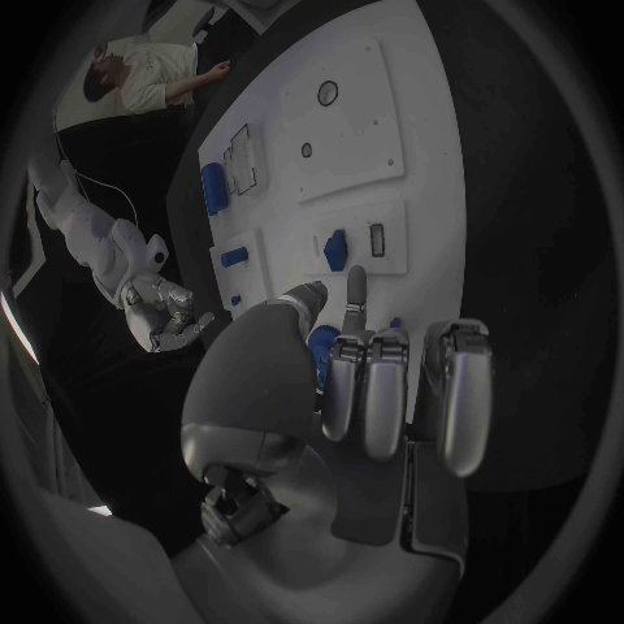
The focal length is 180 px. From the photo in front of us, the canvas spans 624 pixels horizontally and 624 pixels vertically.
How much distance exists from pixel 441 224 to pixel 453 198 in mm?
21

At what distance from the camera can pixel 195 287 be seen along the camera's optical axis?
1.250 feet

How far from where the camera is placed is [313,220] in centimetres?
16.8

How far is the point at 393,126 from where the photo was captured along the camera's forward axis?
0.104 metres

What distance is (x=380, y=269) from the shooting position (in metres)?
0.151

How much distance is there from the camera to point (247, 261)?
22.6 centimetres

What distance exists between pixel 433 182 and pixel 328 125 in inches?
3.98

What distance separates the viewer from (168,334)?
22.2cm

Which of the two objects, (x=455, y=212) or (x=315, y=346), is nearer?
(x=455, y=212)

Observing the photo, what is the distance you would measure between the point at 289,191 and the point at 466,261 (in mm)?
184

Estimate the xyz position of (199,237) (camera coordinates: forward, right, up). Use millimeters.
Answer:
(306, -238, 124)

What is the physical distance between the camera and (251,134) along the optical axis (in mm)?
157

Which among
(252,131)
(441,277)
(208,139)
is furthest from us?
(208,139)

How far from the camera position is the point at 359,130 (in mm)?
117

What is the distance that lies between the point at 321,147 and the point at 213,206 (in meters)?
0.171

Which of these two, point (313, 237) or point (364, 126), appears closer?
point (364, 126)

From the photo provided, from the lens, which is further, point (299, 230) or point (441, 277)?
point (299, 230)

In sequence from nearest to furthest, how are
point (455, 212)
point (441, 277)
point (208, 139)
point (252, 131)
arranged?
point (455, 212) → point (441, 277) → point (252, 131) → point (208, 139)

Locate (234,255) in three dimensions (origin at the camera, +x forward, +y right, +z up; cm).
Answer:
(20.4, -10.1, 5.7)

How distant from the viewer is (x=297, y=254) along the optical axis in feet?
0.639

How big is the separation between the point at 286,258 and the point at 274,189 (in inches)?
2.65

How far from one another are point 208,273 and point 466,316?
1.369 feet

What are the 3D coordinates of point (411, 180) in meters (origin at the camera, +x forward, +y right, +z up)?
(0.119, 0.081, 0.089)
